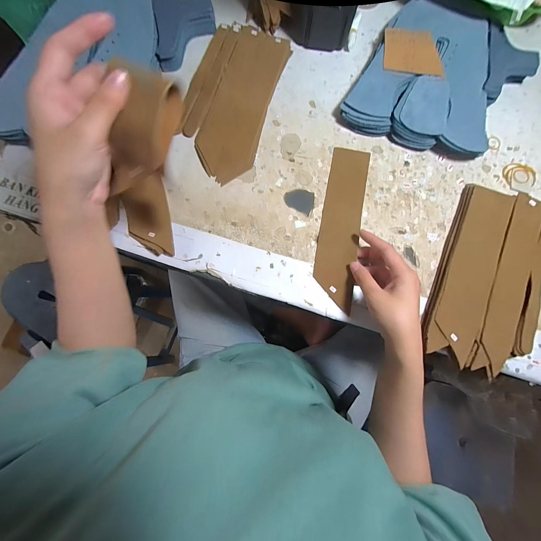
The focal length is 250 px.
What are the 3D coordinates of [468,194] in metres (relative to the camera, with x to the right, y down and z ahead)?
(0.276, -0.105, 0.355)

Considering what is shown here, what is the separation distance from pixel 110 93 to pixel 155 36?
27.0 cm

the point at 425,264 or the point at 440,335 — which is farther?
the point at 425,264

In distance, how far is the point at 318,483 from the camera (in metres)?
0.173

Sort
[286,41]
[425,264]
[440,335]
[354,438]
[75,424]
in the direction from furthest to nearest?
[286,41], [425,264], [440,335], [354,438], [75,424]

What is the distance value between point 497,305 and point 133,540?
41.9 cm

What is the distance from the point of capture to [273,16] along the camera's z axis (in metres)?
0.381

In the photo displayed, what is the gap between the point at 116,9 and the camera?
1.201ft

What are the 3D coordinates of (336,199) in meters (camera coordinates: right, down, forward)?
(0.094, -0.101, 0.365)

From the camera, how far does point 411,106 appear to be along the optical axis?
1.188 ft

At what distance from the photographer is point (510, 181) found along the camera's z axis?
0.372 metres

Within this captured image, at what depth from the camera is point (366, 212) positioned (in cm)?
36.4

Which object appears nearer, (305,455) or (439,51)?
(305,455)

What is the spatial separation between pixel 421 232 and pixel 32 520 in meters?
0.446

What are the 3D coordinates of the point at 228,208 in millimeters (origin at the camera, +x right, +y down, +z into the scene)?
(-60, -88, 358)

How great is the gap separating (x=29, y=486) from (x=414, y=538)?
0.765 ft

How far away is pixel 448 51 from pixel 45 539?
2.115 ft

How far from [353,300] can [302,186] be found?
0.580 ft

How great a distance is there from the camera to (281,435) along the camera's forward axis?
0.205 metres

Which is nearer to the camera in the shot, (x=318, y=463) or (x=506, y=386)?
(x=318, y=463)

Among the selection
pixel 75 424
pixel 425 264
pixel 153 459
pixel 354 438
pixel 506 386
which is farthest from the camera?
pixel 506 386

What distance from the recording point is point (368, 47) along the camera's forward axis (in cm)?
40.6

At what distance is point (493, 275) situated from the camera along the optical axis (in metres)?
0.328
